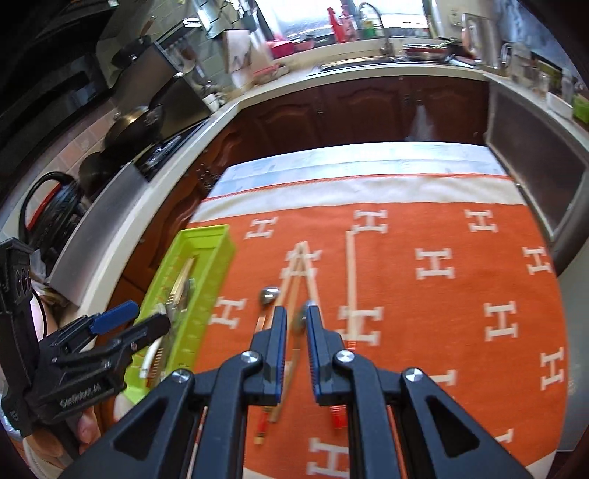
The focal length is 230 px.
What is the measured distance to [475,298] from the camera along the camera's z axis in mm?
190

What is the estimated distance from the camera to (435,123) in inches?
26.97

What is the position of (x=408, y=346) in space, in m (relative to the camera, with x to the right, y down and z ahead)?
(0.114, 0.093, 0.194)

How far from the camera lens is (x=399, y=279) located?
0.788 feet

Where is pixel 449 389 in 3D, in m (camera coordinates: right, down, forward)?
(0.149, 0.130, 0.150)

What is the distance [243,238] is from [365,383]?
0.329 meters

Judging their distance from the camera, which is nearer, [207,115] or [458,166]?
[458,166]

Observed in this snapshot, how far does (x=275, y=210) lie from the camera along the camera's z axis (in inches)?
15.02

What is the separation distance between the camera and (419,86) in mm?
586

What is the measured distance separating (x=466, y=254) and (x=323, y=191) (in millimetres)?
248

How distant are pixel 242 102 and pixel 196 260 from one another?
761 mm

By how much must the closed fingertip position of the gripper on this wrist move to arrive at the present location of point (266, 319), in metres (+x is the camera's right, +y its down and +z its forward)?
(-0.036, 0.043, 0.136)

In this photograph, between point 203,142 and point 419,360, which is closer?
point 419,360

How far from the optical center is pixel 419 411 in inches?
1.87

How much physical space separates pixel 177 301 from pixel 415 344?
0.339 m

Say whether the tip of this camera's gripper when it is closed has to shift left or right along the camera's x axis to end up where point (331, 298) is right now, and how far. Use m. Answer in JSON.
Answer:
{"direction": "right", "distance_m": 0.041}

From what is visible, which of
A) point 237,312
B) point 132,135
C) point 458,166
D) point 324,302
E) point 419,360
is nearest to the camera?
point 419,360

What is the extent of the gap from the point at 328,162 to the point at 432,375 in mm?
408

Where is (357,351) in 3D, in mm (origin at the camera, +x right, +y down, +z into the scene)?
(63, 99, 210)

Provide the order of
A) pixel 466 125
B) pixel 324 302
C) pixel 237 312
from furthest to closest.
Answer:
pixel 466 125
pixel 237 312
pixel 324 302

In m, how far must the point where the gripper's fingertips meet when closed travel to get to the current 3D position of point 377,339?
0.127

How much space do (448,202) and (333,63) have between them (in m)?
1.121

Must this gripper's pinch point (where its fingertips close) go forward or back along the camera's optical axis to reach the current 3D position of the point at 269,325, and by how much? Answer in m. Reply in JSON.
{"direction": "forward", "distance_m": 0.131}

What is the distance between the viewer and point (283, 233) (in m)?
0.342

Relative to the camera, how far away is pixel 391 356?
19.4 centimetres

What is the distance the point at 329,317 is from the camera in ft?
0.796

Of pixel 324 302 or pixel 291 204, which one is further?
pixel 291 204
